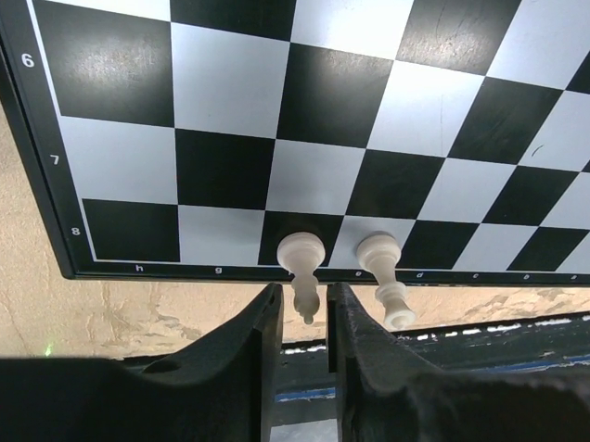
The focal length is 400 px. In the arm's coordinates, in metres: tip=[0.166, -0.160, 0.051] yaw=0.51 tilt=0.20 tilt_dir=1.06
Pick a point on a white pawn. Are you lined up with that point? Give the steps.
White pawn: at (378, 252)
Going straight down, the gripper lands at: (310, 290)
Gap right in the image ≈ 0.031 m
Gap up in the image ≈ -0.004 m
Image right, in the arm's axes = (cos(yaw), sin(yaw)) = (cos(0.51), sin(0.51)) = (0.873, 0.488)
Image up, in the arm's axes = (-sin(yaw), cos(yaw)) = (-0.488, 0.873)
Move = gap right × image right + gap up × image up = 0.031 × (0.873, 0.488) + (-0.004) × (-0.488, 0.873) = (0.029, 0.012) m
New position = tip + move = (0.166, -0.160) + (0.029, 0.012) = (0.195, -0.148) m
Distance to move = √(0.029² + 0.012²) = 0.031 m
Lined up (within 0.02 m)? 0.031 ≥ 0.02, so no
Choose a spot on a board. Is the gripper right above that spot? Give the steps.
Board: at (485, 127)
Going straight down, the gripper lands at: (310, 290)
Gap right in the image ≈ 0.067 m
Gap up in the image ≈ 0.050 m
Image right, in the arm's axes = (cos(yaw), sin(yaw)) = (cos(0.51), sin(0.51)) = (0.873, 0.488)
Image up, in the arm's axes = (-sin(yaw), cos(yaw)) = (-0.488, 0.873)
Move = gap right × image right + gap up × image up = 0.067 × (0.873, 0.488) + 0.050 × (-0.488, 0.873) = (0.034, 0.076) m
New position = tip + move = (0.166, -0.160) + (0.034, 0.076) = (0.200, -0.084) m
Distance to move = √(0.034² + 0.076²) = 0.083 m
Lined up (within 0.02 m)? 0.083 ≥ 0.02, so no
